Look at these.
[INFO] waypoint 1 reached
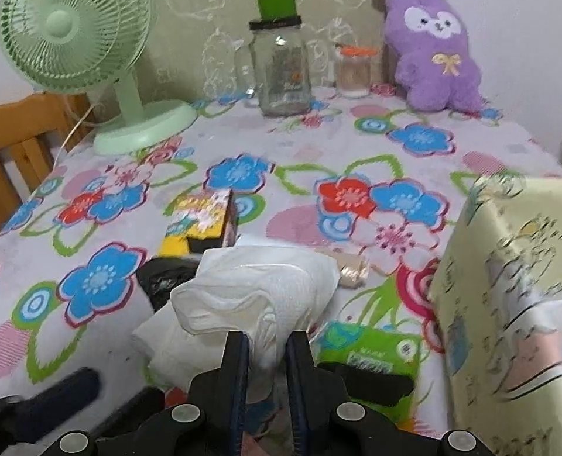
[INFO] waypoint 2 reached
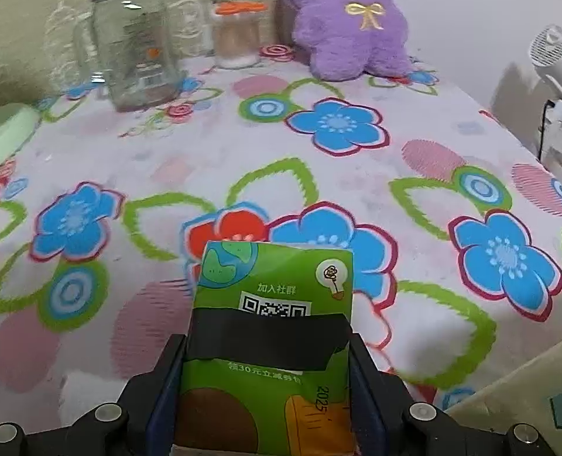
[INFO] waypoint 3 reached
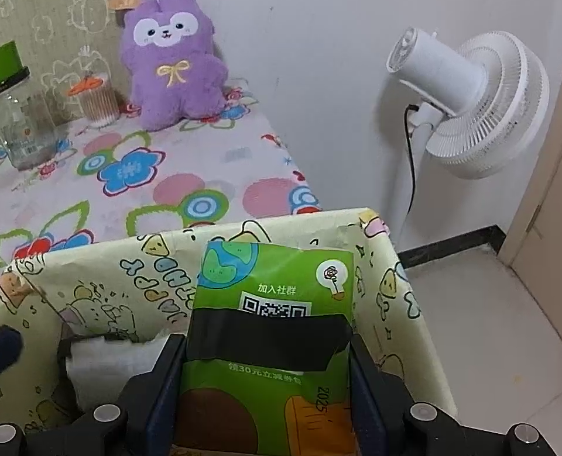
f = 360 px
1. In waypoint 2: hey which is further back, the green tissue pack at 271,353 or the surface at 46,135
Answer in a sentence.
I think the surface at 46,135.
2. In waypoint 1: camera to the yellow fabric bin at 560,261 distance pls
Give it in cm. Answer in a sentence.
I'd say 16.1 centimeters.
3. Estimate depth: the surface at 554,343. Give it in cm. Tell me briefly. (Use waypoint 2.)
Roughly 14.9 centimeters from the viewpoint.
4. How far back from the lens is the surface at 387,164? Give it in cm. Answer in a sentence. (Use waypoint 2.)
I'd estimate 25.1 centimeters.
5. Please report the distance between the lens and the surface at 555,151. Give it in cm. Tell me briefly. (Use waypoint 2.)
Maybe 50.3 centimeters.
